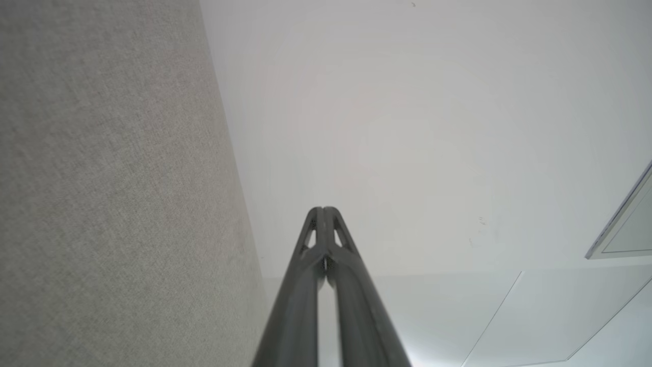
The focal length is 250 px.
Tell me the distance from the viewpoint to the point at (158, 312). Measure in cm. Answer: 19.0
Guess how far the point at (72, 293) is from the lens. Measure in cm. Answer: 13.1
Find the distance between the point at (180, 213) and the camera. Measure in cm. Answer: 22.1
distance the point at (52, 21) and the point at (72, 293)
Measure in cm. Answer: 15.0
What's the distance from my viewpoint to the point at (96, 35), in cm? Answer: 15.2
